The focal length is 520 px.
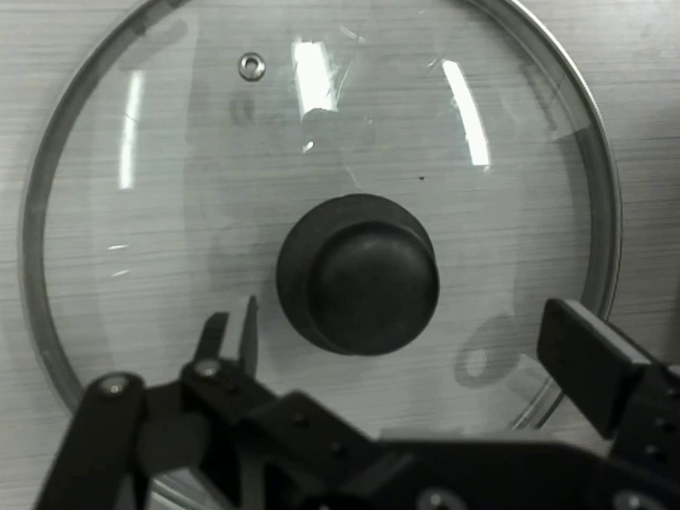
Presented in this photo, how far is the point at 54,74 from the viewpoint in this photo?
0.192 meters

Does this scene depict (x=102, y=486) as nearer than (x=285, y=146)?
Yes

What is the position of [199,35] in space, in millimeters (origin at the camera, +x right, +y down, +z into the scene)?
(-55, -85, 199)

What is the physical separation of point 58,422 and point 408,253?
166 mm

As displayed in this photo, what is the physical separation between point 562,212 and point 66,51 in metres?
0.218

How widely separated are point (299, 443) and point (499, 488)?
0.034 m

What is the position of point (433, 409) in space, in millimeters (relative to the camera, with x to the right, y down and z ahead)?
(44, 73, 248)

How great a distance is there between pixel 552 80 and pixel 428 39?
0.184 ft

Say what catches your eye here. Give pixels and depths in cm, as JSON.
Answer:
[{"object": "knob", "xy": [372, 291], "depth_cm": 16.7}]

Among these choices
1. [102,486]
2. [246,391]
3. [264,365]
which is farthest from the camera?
[264,365]

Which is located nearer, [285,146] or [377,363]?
[285,146]

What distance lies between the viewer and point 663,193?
0.251m

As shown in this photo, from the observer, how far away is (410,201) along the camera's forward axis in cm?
22.8

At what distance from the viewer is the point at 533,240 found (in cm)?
24.2

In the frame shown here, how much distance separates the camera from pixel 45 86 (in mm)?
192

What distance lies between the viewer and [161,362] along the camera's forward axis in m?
0.218

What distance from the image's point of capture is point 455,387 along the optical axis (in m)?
0.248

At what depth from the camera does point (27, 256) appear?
0.647ft
